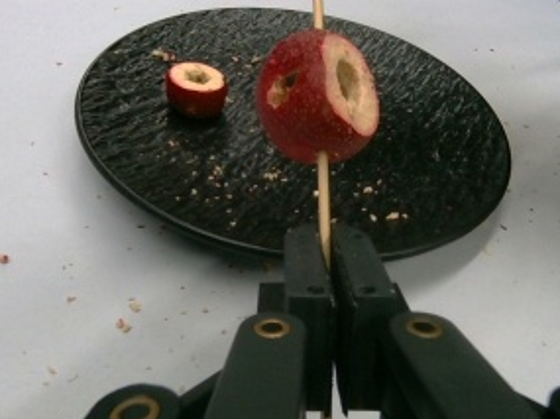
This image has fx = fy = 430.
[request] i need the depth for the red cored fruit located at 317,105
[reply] Somewhere near 0.083 m.
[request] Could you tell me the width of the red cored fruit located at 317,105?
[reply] Something like 0.025 m.
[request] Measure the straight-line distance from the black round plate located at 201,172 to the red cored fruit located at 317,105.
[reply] approx 0.106 m
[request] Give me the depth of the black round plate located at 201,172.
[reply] Approximately 0.181 m.
